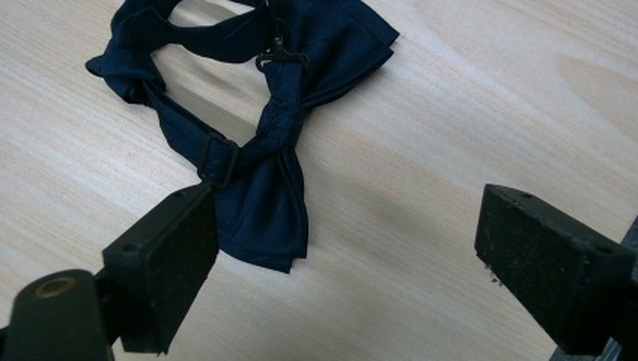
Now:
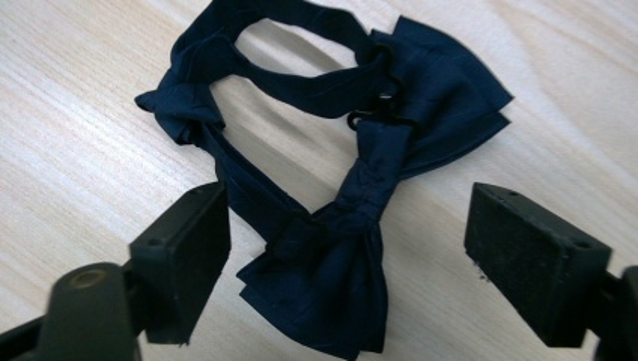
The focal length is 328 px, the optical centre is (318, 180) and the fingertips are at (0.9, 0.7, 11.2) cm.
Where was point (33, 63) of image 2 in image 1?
[9, 53]
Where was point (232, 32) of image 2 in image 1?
[164, 8]
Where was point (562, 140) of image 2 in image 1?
[448, 67]
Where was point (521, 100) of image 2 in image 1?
[410, 36]
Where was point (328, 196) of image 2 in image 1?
[253, 133]
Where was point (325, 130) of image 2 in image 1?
[250, 81]
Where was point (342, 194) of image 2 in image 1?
[259, 127]
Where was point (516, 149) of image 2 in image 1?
[411, 79]
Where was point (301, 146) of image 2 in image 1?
[230, 96]
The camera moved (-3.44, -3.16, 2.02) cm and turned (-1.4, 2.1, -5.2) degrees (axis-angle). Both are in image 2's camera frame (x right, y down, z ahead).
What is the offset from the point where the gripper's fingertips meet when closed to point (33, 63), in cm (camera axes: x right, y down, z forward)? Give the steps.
Match in image 1: (9, 53)
Lens distortion: small
With the camera's turn undone = (9, 53) rotated by (1.4, -2.1, 5.2) degrees = (-4, 9)
Shift in y = 9 - 63 = -54 px
Pixels from centre = 9 - 180 = -171 px
Depth = (focal length × move down - pixels from centre × move ahead) / shift = (328 × (-3.16) - (-171) × 2.02) / (-54) = (-1036.48 - (-345.42)) / (-54) = -691.06 / (-54) = 12.8 cm
Right of the camera = (x - centre x) × depth / focal length = (33 - 318) × 12.8 / 328 = -11.1 cm
Down from the camera = (y - centre y) × depth / focal length = (63 - 180) × 12.8 / 328 = -4.6 cm
Offset = (right, down, depth) - fingertips = (-11.1, -4.6, 12.8) - (0.9, 0.7, 11.2) = (-12.0, -5.3, 1.6) cm
Between the fingers? no
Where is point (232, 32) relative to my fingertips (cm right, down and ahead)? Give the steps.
Match in image 1: (164, 8)
Lens distortion: small
With the camera's turn undone = (164, 8) rotated by (1.4, -2.1, 5.2) degrees = (164, -20)
Shift in x = 164 - 232 = -68 px
Pixels from centre = 164 - 318 = -154 px
Depth = (focal length × move right - pixels from centre × move ahead) / shift = (328 × (-3.44) - (-154) × 2.02) / (-68) = (-1128.32 - (-311.08)) / (-68) = -817.24 / (-68) = 12.0 cm
Right of the camera = (x - centre x) × depth / focal length = (232 - 318) × 12.0 / 328 = -3.1 cm
Down from the camera = (y - centre y) × depth / focal length = (32 - 180) × 12.0 / 328 = -5.4 cm
Offset = (right, down, depth) - fingertips = (-3.1, -5.4, 12.0) - (0.9, 0.7, 11.2) = (-4.0, -6.1, 0.8) cm
Between the fingers? no
